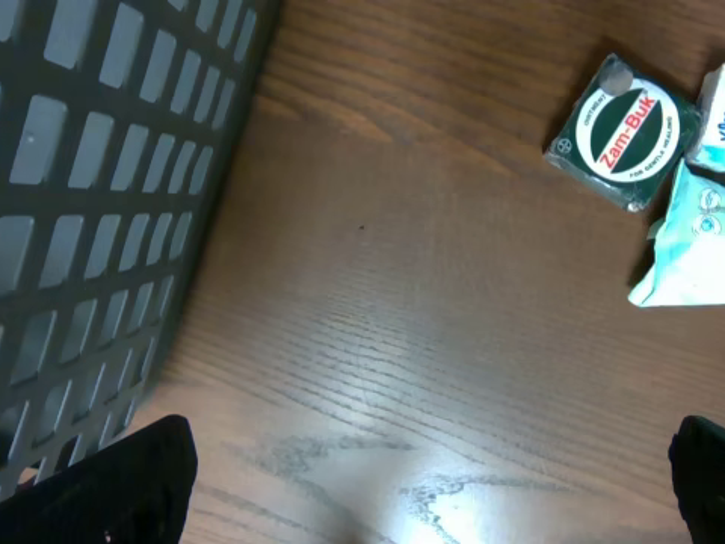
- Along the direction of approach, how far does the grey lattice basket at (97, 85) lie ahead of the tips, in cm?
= 9.4
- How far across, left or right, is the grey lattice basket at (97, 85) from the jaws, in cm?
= left by 10.4
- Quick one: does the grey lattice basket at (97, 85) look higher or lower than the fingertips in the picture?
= higher
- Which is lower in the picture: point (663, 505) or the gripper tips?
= point (663, 505)
